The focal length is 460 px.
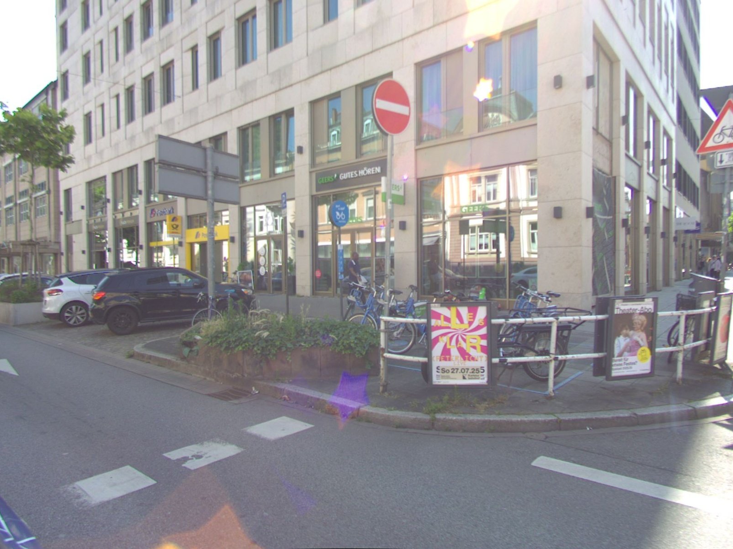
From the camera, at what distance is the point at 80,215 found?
34.6m

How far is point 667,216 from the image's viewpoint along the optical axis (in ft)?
80.7

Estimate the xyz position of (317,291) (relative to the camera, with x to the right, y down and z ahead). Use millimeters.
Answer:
(-2004, 652, 18425)

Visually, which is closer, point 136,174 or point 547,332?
point 547,332

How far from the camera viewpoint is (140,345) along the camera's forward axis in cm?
980

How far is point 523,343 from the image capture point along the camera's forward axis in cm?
565

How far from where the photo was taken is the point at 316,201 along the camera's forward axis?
1848 centimetres

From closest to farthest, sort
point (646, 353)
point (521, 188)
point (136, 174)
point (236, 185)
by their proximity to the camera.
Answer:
point (646, 353)
point (236, 185)
point (136, 174)
point (521, 188)

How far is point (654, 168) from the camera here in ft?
70.5

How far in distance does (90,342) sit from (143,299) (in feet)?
4.96

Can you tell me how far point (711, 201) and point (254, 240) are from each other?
46.5 m

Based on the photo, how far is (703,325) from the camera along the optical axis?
6289 mm

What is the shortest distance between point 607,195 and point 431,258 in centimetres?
610

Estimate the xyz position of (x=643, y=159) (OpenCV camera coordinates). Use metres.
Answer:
(10.87, -4.37, 18.30)

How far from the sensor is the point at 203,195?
970cm

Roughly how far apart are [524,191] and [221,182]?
31.4 m

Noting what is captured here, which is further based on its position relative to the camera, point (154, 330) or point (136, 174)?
point (136, 174)

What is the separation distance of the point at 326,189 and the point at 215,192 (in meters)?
7.82

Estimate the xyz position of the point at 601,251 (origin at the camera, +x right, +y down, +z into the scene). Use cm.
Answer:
(716, -67, 1419)

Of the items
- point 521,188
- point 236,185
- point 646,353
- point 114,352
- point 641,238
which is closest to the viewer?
point 646,353

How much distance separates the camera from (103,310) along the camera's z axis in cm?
1093

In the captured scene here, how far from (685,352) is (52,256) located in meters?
45.7

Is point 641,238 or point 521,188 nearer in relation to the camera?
point 641,238
